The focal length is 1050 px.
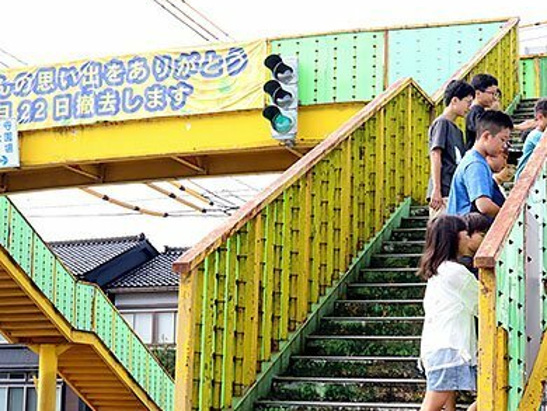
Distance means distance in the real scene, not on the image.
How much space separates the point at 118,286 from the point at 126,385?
19337 millimetres

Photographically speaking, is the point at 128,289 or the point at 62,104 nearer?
the point at 62,104

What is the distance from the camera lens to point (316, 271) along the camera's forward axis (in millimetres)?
8561

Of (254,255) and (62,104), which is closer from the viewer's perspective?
(254,255)

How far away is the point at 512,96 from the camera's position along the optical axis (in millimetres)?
15069

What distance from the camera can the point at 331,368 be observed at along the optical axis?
788cm

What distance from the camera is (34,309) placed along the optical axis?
2019 centimetres

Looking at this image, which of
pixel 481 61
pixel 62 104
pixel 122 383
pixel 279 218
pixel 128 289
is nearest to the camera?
pixel 279 218

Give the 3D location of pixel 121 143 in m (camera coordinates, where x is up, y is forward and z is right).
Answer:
(0.90, 15.36, -2.23)

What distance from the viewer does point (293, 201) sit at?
8107 mm

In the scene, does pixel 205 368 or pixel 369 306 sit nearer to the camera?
pixel 205 368

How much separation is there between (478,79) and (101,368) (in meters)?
15.6

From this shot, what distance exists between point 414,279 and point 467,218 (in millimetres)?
2545

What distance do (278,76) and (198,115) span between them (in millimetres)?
1359

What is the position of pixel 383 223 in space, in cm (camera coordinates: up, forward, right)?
(-18, 1019, 107)

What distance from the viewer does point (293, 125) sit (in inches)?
565

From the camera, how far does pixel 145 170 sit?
54.1 feet

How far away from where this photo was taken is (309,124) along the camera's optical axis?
1450cm

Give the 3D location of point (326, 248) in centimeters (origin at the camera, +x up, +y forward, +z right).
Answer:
(-36, 873, 44)

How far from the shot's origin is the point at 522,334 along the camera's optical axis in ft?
21.4

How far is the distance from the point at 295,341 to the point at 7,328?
14.6 metres

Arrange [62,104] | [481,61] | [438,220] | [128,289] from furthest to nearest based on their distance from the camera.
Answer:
1. [128,289]
2. [62,104]
3. [481,61]
4. [438,220]

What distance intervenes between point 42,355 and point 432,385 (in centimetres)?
1659
